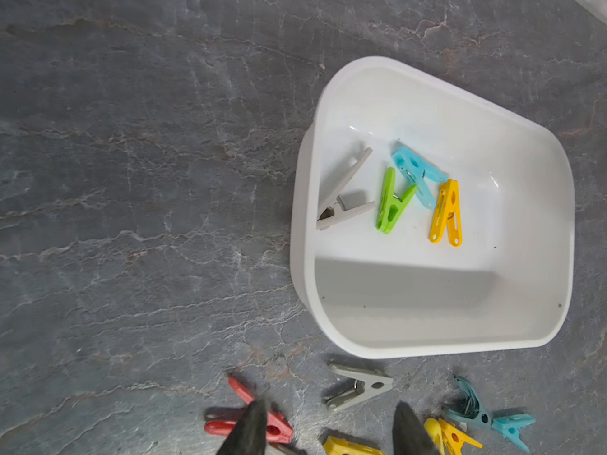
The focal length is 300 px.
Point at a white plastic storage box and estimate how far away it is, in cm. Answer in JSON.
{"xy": [399, 295], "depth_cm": 25.1}
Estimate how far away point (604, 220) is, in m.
0.413
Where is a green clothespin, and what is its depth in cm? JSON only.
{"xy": [393, 205], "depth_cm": 24.2}
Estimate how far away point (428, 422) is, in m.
0.262
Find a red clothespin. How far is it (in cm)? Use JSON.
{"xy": [279, 430], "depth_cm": 19.9}
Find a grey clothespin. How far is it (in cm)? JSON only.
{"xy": [372, 383], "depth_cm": 22.9}
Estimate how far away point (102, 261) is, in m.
0.167
